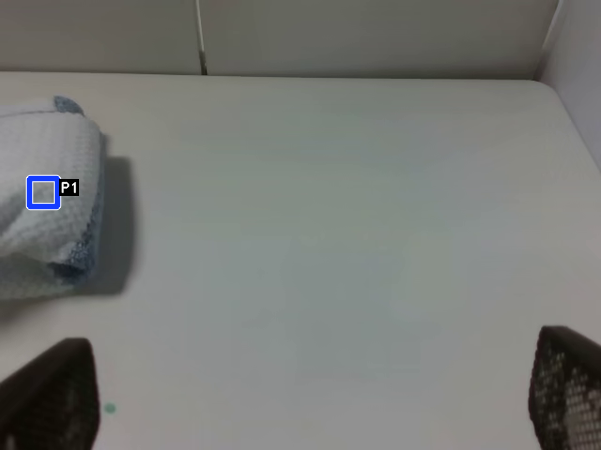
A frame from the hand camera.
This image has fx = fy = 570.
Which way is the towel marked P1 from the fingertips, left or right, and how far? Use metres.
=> left: 0.184
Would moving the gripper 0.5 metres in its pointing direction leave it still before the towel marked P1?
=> no
